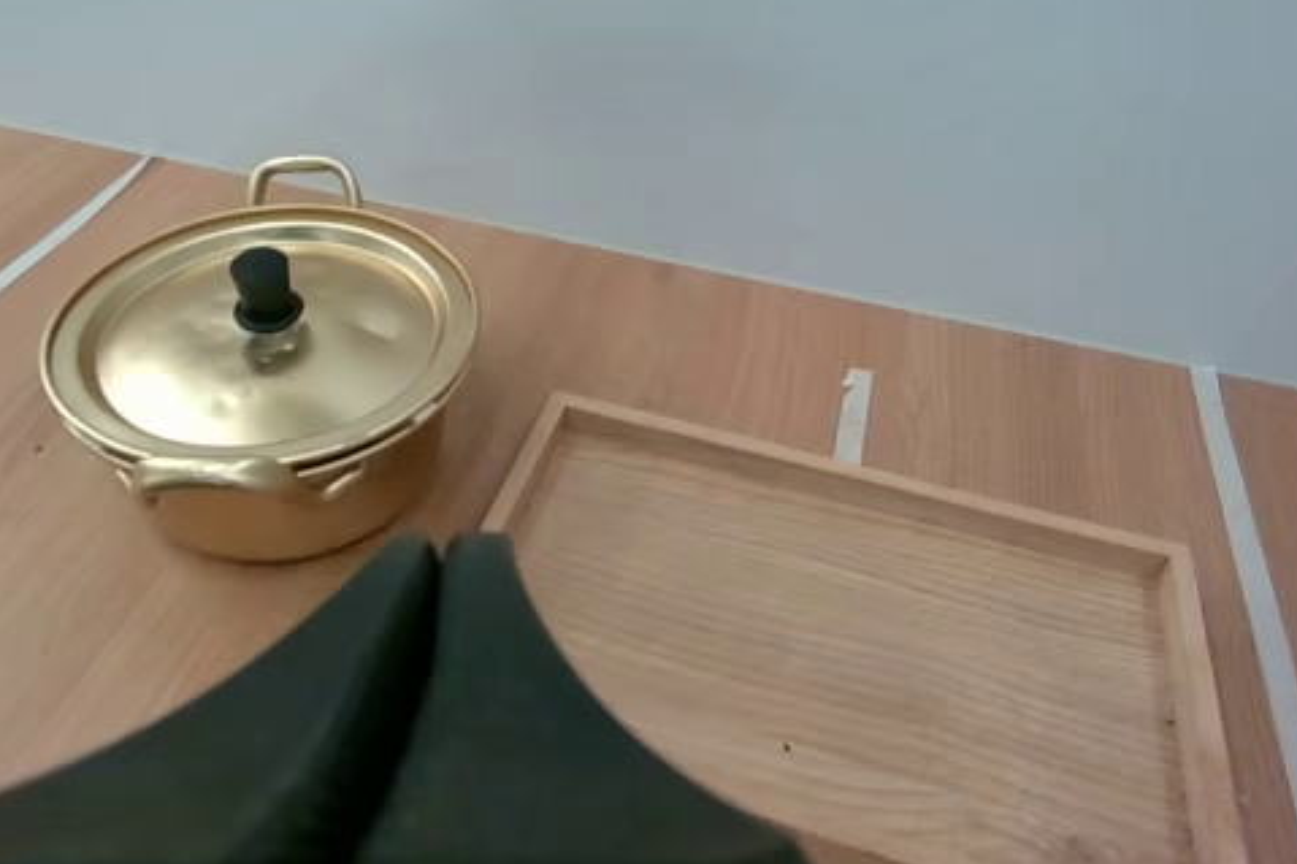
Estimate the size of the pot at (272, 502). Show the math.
Actual span ≈ 15.0 cm
Edge pixels: (164, 236), (409, 507)
Apparent span = sqrt((409 - 164)^2 + (507 - 236)^2) = 365 px
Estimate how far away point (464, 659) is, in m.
0.086
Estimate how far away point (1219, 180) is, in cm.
46.6
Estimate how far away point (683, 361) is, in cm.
49.2
